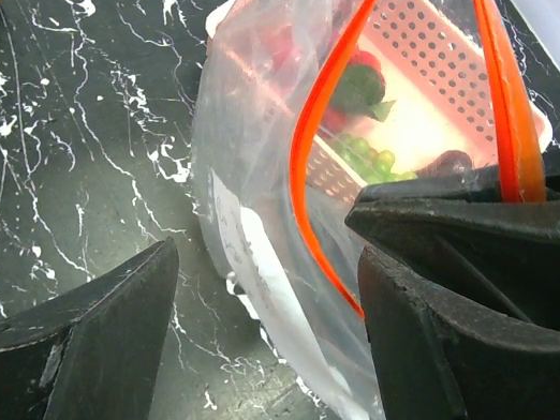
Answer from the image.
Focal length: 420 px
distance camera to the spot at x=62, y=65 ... 37.5 cm.
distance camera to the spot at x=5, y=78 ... 35.7 cm.
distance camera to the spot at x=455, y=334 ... 7.3 cm.
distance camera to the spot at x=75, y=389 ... 7.6 cm.
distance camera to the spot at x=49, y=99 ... 36.4 cm.
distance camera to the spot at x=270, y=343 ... 36.6 cm.
